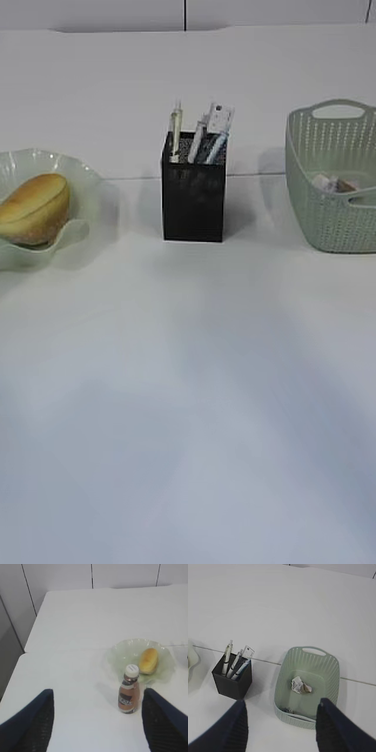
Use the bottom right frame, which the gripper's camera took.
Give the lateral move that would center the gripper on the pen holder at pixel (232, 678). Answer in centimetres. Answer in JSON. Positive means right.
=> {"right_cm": -11.8}
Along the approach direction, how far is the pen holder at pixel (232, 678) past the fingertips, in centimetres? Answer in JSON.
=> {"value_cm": 38.3}
